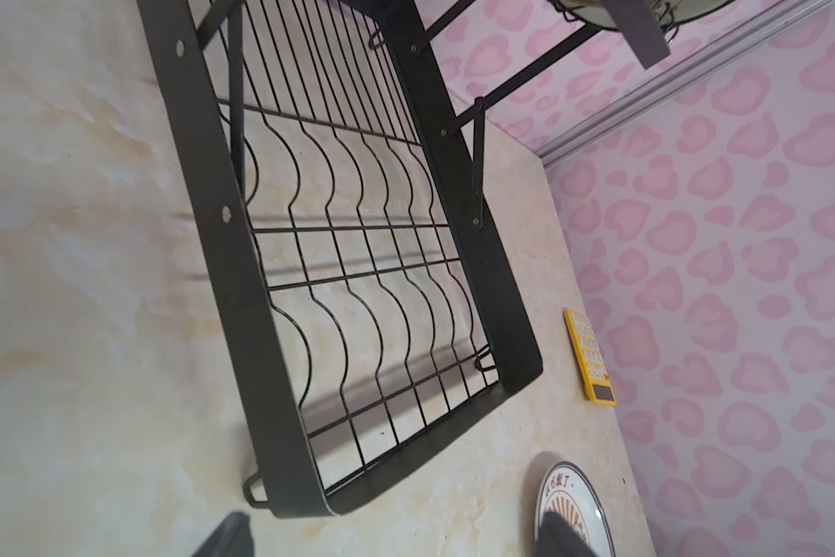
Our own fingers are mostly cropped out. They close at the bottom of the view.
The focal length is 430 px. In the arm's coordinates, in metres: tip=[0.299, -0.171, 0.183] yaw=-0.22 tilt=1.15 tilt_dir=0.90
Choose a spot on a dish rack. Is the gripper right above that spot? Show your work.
Dish rack: pixel (379, 335)
Going straight down, the gripper lands at: (126, 544)
Error right in the image ≈ 0.148 m
Error up in the image ≈ 0.140 m
Image right, in the arm's axes = (cos(yaw), sin(yaw)) = (cos(-0.22), sin(-0.22)) = (0.976, -0.218)
Image up, in the arm's axes = (-sin(yaw), cos(yaw)) = (0.218, 0.976)
Move = error right × image right + error up × image up = 0.148 × (0.976, -0.218) + 0.140 × (0.218, 0.976) = (0.175, 0.104) m
New position = tip + move = (0.299, -0.171) + (0.175, 0.104) = (0.474, -0.067) m
Length of the move = √(0.175² + 0.104²) = 0.204 m
Lined up (within 0.02 m)? 0.204 ≥ 0.02, so no
